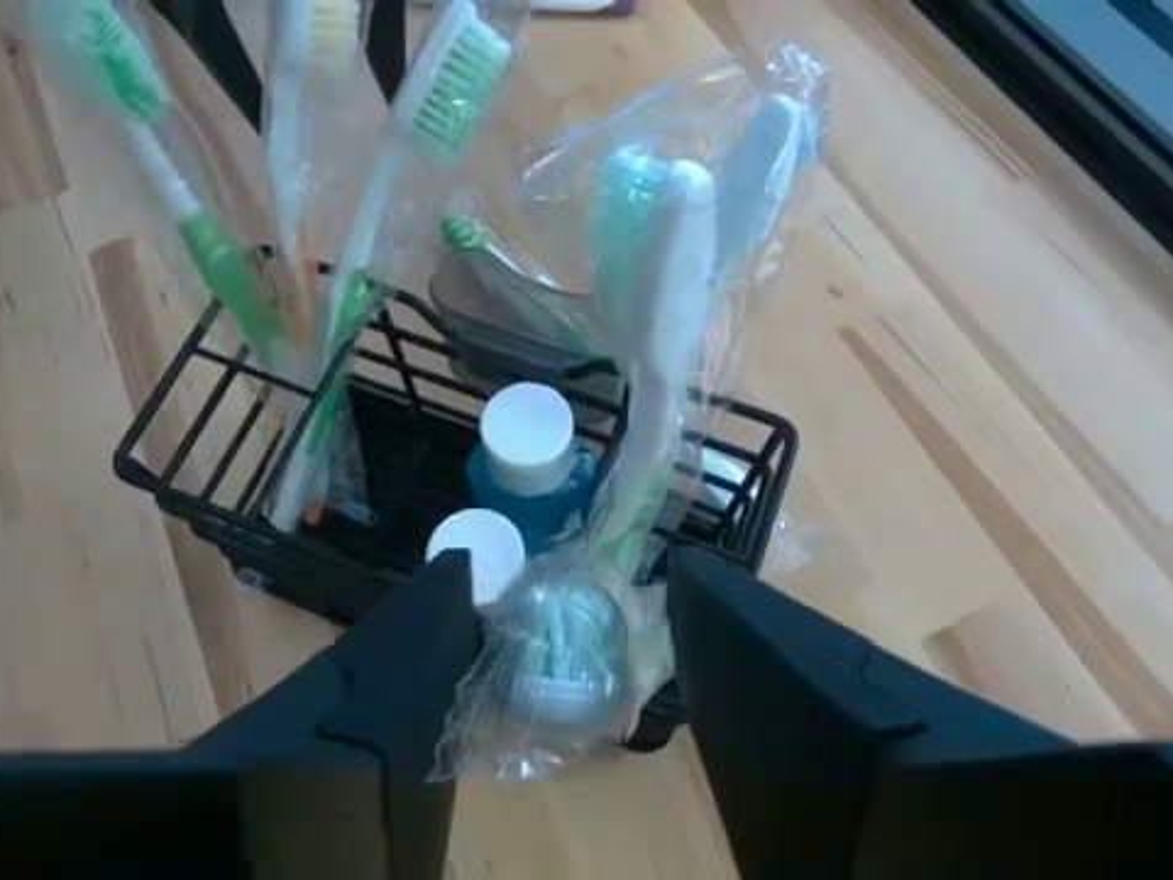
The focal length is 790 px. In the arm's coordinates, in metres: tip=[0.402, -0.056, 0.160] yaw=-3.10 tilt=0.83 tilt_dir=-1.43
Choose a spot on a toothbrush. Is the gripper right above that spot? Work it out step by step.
Toothbrush: pixel (460, 64)
Spot straight below the gripper: (590, 722)
Gap right in the picture ≈ -0.020 m
Gap up in the picture ≈ 0.106 m
Picture right, in the arm's axes = (cos(yaw), sin(yaw)) = (cos(-3.10), sin(-3.10)) = (-0.999, -0.042)
Picture up, in the arm's axes = (-sin(yaw), cos(yaw)) = (0.042, -0.999)
Move = gap right × picture right + gap up × picture up = -0.020 × (-0.999, -0.042) + 0.106 × (0.042, -0.999) = (0.024, -0.105) m
Target = tip + move = (0.402, -0.056) + (0.024, -0.105) = (0.426, -0.161) m
Length of the move = √(0.024² + (-0.105)²) = 0.108 m
Lined up (within 0.02 m)? 0.108 ≥ 0.02, so no
